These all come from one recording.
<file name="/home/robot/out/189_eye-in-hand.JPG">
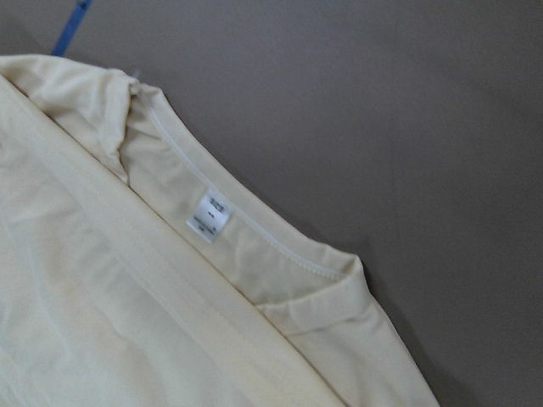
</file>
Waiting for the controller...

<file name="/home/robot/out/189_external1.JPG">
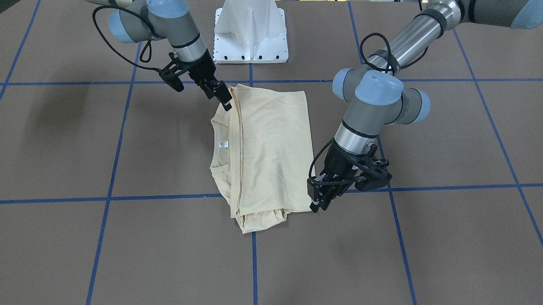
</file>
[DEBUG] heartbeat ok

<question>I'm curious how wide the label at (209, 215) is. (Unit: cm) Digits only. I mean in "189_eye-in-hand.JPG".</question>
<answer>2.2</answer>
